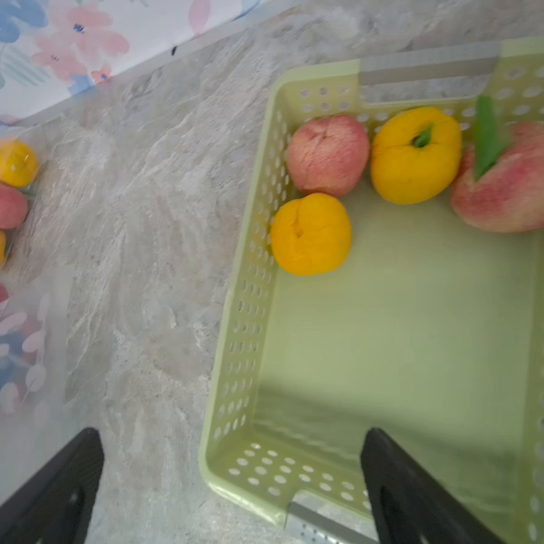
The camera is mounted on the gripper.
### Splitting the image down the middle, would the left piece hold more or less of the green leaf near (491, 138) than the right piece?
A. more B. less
B

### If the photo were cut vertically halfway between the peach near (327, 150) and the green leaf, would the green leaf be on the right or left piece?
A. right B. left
A

